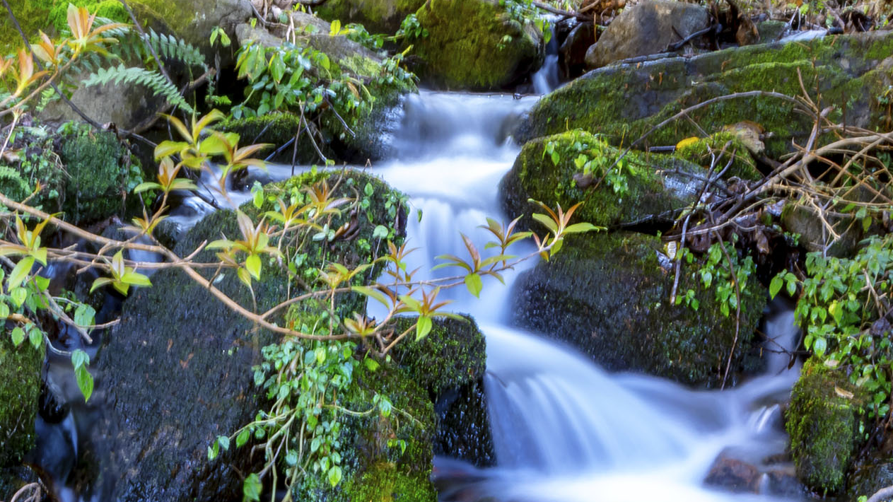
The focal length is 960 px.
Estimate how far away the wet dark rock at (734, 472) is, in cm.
534.4
